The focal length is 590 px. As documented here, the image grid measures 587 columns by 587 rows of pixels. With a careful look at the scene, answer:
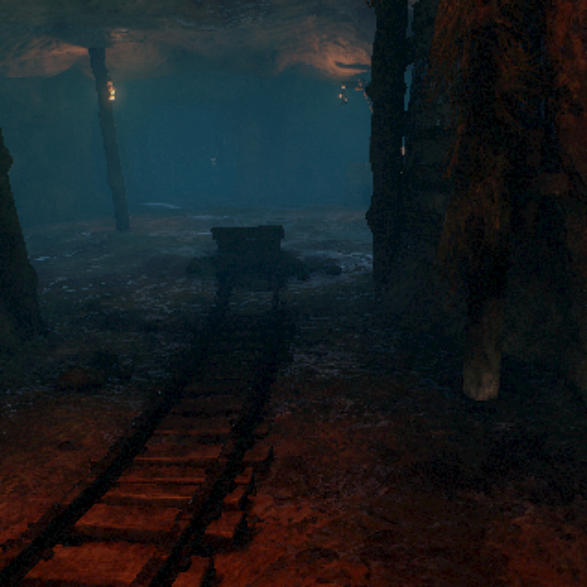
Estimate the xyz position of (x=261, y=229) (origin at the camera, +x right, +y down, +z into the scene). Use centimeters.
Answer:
(-48, -98, 1022)

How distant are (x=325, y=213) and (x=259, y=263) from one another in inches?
468

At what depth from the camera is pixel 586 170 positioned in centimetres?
414

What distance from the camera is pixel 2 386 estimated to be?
563 cm

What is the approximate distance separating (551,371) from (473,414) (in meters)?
1.20

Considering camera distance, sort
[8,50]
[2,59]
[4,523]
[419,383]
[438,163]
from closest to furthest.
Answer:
1. [4,523]
2. [419,383]
3. [438,163]
4. [8,50]
5. [2,59]

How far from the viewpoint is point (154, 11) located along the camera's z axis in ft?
42.7

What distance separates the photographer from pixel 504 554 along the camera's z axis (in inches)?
111

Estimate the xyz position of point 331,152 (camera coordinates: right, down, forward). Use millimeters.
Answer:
(2005, -6577, 29866)

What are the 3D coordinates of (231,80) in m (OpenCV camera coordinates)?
(-2.50, -9.04, 28.01)

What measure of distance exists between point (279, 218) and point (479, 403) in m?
15.6

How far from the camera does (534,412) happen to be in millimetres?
4498

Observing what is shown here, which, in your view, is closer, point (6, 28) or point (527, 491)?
point (527, 491)

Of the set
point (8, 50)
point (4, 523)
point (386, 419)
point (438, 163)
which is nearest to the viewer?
point (4, 523)

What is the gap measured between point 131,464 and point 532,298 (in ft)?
12.3

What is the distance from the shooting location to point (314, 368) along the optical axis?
17.6 feet

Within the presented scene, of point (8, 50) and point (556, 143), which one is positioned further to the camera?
point (8, 50)

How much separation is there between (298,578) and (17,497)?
6.24ft

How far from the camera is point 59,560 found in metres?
2.85

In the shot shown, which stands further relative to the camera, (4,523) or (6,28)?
(6,28)

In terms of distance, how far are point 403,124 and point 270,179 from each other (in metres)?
22.7

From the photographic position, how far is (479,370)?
4.72m

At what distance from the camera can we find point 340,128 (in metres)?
29.2
